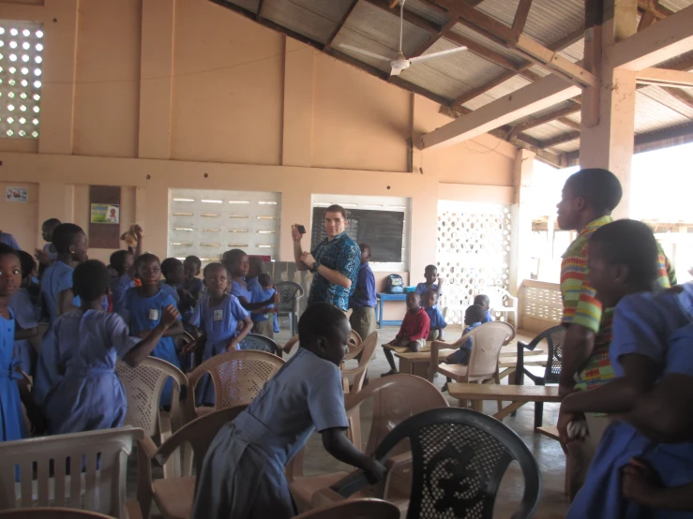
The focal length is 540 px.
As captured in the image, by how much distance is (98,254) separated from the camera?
8.34 meters

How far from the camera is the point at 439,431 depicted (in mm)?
1567

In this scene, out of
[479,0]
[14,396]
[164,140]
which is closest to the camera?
[14,396]

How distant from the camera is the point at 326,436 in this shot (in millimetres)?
1440

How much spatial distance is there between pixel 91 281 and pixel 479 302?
395cm

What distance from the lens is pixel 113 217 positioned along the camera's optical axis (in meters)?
8.36

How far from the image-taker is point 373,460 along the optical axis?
150 centimetres

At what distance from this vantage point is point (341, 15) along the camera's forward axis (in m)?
7.75

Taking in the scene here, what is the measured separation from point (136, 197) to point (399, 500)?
24.7 ft

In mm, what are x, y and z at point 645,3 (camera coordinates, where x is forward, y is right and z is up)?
(4844, 2699, 2314)

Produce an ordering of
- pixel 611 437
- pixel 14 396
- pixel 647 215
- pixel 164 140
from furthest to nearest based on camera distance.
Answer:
pixel 647 215
pixel 164 140
pixel 14 396
pixel 611 437

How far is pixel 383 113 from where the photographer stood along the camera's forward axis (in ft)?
30.5

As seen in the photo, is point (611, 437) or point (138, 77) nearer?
point (611, 437)

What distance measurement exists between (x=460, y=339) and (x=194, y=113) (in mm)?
6228

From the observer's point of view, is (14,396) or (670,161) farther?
(670,161)

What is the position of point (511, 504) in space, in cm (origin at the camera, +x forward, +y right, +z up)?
(272, 84, -124)

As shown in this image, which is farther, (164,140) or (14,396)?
(164,140)

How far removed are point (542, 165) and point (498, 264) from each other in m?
2.60

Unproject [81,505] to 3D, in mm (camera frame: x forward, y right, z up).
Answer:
(1576, -779, -723)

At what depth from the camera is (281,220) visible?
8.80 metres

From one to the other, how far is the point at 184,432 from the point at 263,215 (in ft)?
24.1

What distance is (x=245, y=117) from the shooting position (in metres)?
8.80

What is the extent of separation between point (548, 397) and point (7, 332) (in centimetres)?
246
